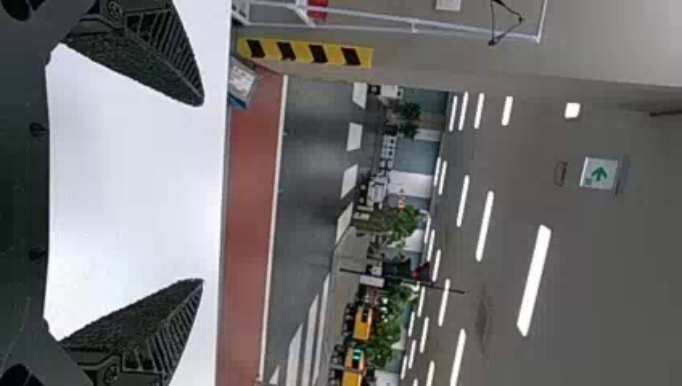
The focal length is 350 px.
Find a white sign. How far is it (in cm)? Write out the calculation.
Location: (600, 168)
Edge pixels: (597, 189), (601, 160)
Span in the image = sqrt((601 - 597)^2 + (189 - 160)^2) = 29 px
Actual span: about 21.6 cm
Depth = focal length * actual span / span in the image = 350 * 21.6 / 29 = 260.7 cm
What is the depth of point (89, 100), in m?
0.262
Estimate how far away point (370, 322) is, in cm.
980.5
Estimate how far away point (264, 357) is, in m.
3.484
